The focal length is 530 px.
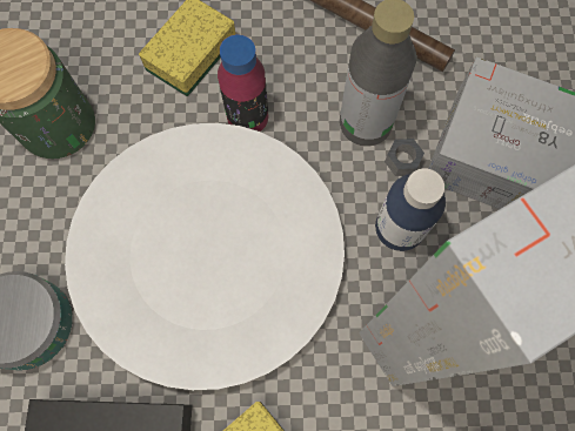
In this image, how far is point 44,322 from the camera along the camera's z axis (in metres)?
0.458

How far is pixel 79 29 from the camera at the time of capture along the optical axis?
601mm

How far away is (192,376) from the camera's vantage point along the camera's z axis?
459 millimetres

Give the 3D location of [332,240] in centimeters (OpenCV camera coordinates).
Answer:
(4.2, 2.4, 50.0)

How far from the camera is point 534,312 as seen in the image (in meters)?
0.203

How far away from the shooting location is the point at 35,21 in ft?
1.983

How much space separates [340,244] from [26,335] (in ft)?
0.936

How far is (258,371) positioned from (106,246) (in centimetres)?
18.7

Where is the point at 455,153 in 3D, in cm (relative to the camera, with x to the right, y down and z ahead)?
(15.1, -5.5, 48.2)

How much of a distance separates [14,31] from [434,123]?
1.299 feet

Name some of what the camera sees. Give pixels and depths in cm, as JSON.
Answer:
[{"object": "nut", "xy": [407, 148], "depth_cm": 54.1}]

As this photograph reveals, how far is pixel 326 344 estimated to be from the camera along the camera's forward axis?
0.484m

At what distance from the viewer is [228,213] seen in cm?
52.4

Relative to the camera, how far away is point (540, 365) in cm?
47.5

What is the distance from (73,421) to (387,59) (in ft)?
1.269
